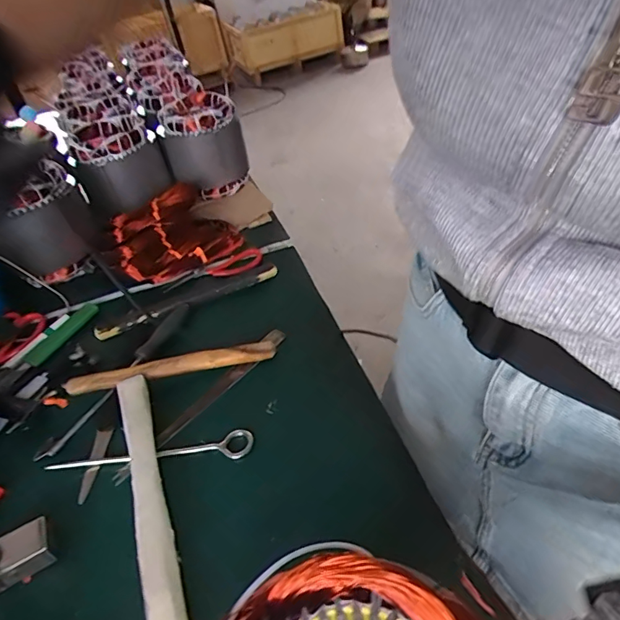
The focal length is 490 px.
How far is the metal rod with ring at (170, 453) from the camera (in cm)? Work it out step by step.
Opposite edges: (44, 470), (249, 430)
Physical size: about 22.0 cm
Size in the image = sqrt((249 - 44)^2 + (470 - 430)^2) = 209 px
Depth = focal length * physical size / size in the image = 490 * 22.0 / 209 = 51.6 cm
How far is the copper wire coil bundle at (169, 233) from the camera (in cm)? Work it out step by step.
Opposite edges: (121, 270), (229, 224)
Physical size: about 19.9 cm
Size in the image = sqrt((229 - 121)^2 + (270 - 224)^2) = 117 px
Depth = focal length * physical size / size in the image = 490 * 19.9 / 117 = 83.3 cm
